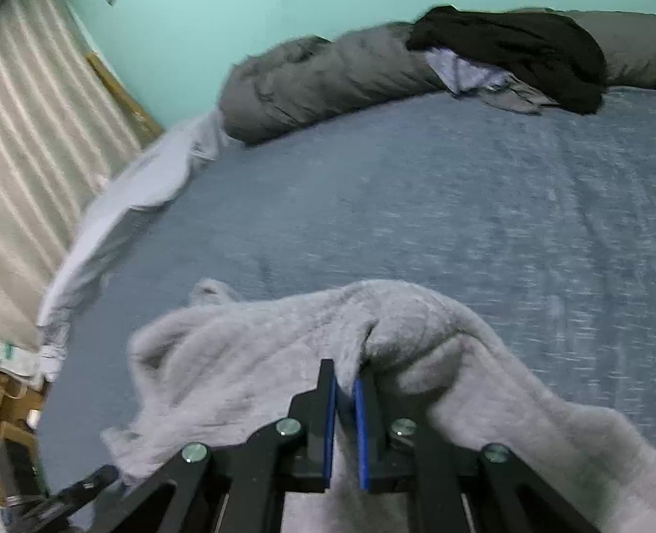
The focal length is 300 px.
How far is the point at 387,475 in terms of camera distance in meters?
0.058

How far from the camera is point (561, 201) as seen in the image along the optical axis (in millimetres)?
234

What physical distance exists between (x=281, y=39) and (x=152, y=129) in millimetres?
985

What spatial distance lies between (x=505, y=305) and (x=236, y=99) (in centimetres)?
80.0

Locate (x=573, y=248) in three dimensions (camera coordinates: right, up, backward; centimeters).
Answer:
(21.1, 2.1, -19.8)

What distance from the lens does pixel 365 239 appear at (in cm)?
32.4

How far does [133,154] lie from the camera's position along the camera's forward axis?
130.6 centimetres

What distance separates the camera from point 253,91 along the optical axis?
689 mm

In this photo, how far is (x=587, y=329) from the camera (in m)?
0.153

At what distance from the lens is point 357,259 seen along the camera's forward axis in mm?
307

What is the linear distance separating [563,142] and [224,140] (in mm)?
1088

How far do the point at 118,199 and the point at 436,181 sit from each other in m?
1.027

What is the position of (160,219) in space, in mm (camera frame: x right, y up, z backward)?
(-502, 148, -799)

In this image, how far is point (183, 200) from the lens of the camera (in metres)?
0.799

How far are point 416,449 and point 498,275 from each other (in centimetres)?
20.1

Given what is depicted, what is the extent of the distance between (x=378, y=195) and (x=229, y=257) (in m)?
0.234

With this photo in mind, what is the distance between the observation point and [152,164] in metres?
1.020

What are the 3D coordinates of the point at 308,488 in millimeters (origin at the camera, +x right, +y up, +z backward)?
(-6, -53, -58)

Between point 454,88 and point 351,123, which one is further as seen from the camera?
point 351,123

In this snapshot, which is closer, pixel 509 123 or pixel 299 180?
pixel 509 123

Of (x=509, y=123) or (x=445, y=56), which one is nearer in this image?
(x=509, y=123)

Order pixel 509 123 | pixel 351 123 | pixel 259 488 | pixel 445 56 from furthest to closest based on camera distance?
1. pixel 351 123
2. pixel 445 56
3. pixel 509 123
4. pixel 259 488

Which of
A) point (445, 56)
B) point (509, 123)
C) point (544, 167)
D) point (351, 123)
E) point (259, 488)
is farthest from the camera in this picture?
point (351, 123)
